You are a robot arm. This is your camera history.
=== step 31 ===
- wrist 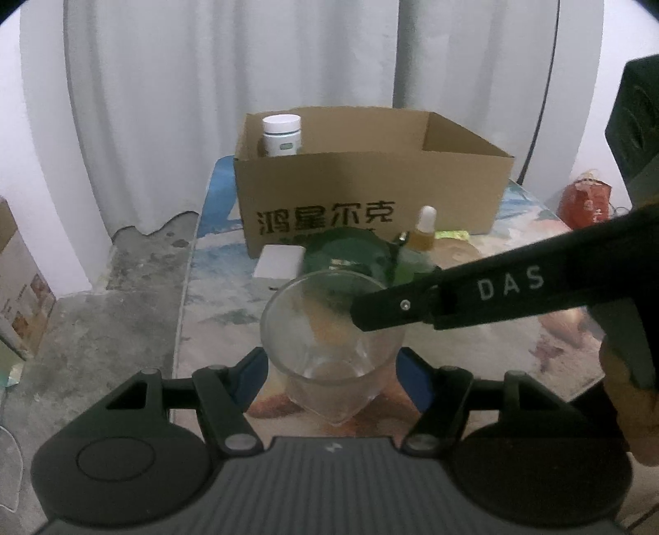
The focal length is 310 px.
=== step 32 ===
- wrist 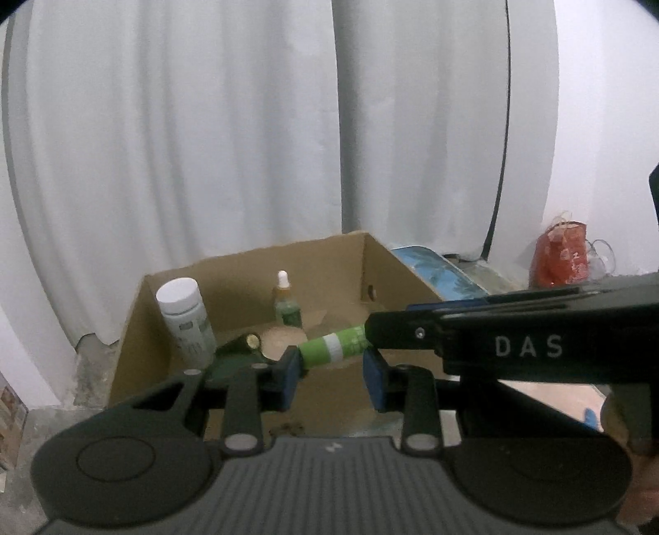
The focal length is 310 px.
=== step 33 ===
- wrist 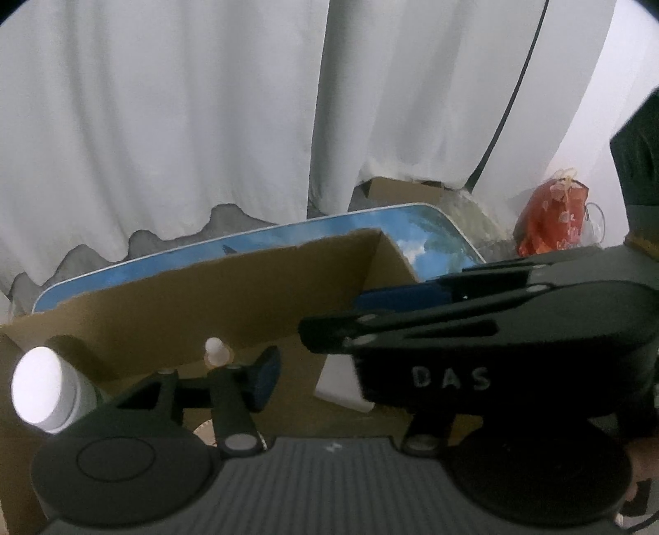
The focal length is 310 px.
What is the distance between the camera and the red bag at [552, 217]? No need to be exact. about 93 centimetres
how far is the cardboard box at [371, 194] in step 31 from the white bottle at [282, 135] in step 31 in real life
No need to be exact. about 16 centimetres
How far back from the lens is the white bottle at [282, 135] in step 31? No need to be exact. about 37 centimetres
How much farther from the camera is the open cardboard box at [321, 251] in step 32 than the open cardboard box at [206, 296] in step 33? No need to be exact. 21 centimetres
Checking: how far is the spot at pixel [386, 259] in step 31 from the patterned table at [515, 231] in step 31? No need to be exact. about 27 centimetres
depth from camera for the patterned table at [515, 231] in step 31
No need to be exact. about 39 centimetres
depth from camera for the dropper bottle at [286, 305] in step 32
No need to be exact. about 37 centimetres
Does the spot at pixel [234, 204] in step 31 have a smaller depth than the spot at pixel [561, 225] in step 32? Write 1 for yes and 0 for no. 1
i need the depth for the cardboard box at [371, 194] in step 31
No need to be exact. about 30 centimetres
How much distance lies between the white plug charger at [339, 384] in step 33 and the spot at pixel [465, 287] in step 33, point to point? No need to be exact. about 14 centimetres
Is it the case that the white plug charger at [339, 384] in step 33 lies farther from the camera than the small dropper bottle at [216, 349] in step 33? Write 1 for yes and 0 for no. 1
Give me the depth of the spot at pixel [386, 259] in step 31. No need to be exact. about 26 centimetres
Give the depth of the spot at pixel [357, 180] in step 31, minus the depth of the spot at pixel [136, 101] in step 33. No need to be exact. -27 centimetres
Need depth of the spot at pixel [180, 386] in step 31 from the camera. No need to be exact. about 9 centimetres
